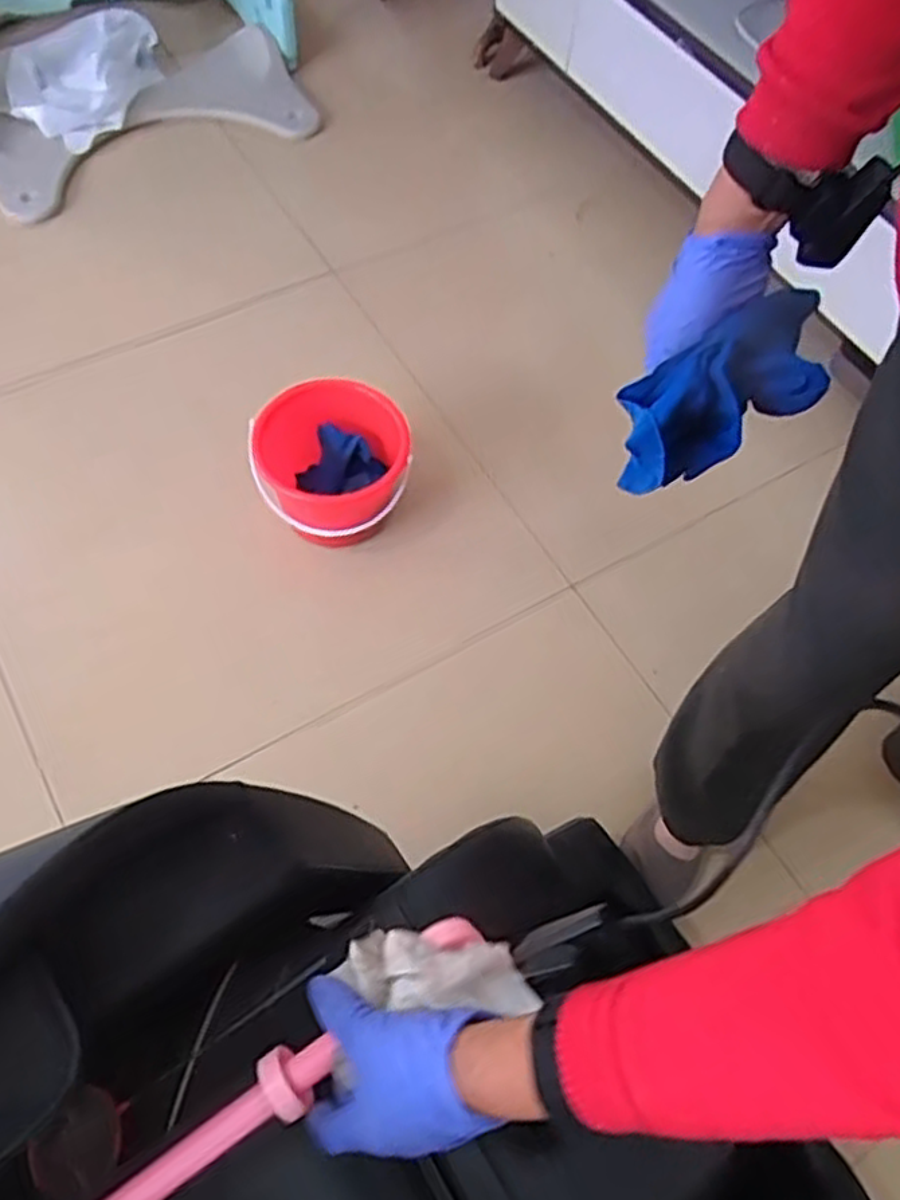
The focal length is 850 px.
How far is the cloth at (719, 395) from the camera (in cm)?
63.5
